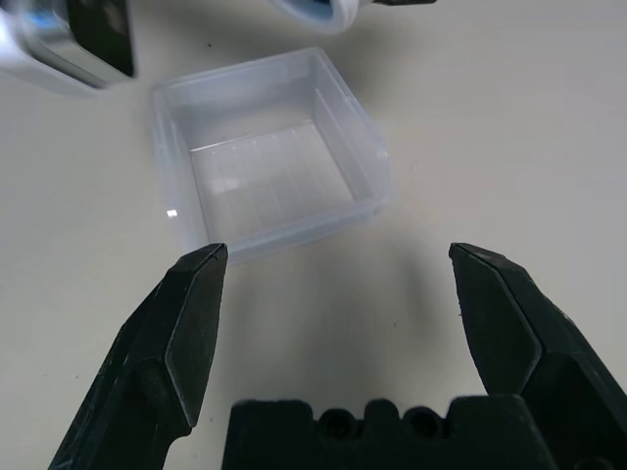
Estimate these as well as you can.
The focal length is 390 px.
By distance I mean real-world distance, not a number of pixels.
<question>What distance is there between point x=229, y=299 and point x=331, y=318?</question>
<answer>52 mm</answer>
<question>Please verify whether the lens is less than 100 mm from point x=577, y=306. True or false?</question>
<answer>false</answer>
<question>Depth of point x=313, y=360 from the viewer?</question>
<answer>177 mm</answer>
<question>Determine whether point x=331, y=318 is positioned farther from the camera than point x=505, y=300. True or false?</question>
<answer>true</answer>
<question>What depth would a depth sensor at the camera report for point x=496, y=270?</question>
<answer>100 mm</answer>
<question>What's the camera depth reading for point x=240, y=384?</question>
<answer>171 mm</answer>
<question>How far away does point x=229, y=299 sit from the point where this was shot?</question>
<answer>195 mm</answer>
